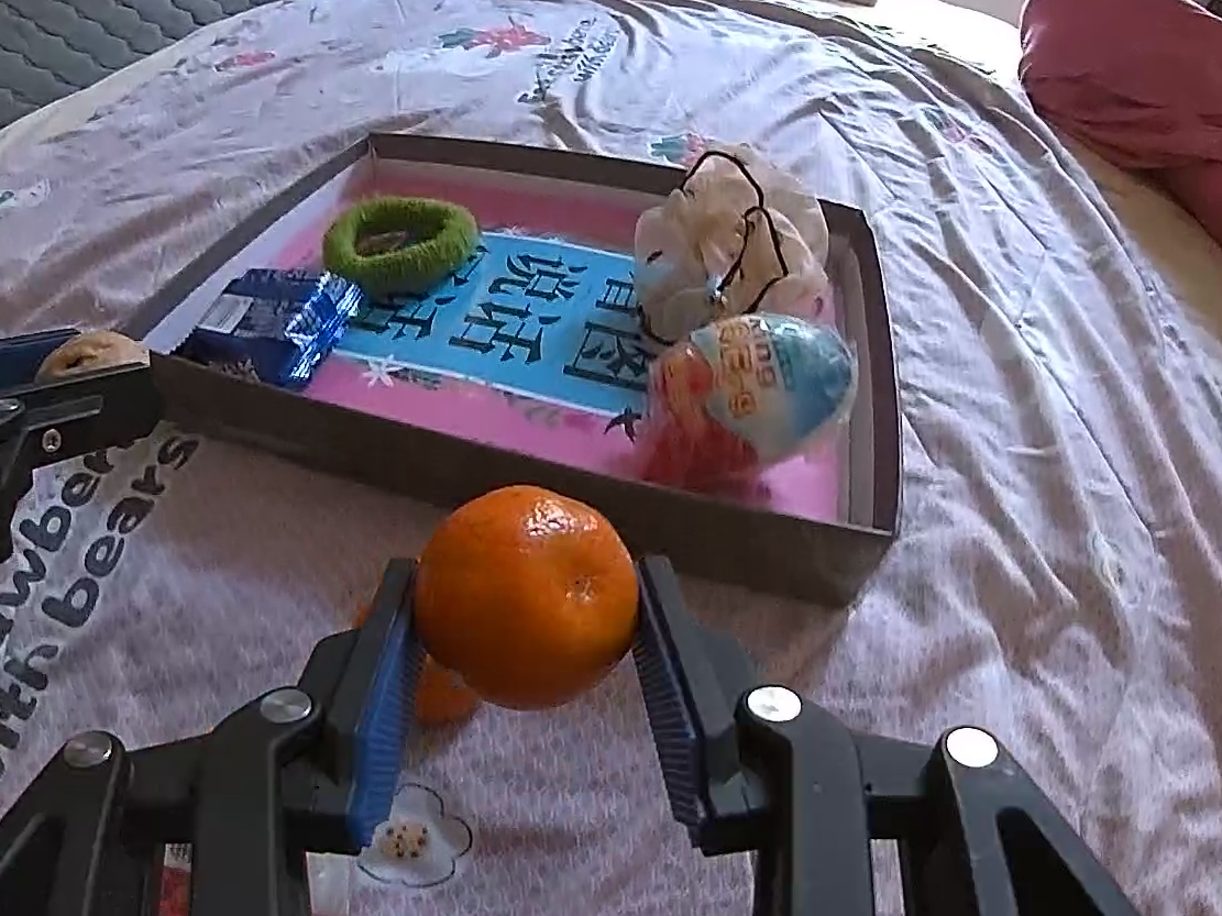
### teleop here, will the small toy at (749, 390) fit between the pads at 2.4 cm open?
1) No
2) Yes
1

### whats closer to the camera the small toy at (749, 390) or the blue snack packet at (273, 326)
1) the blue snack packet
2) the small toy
2

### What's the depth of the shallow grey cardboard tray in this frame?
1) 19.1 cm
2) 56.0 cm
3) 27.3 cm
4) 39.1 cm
1

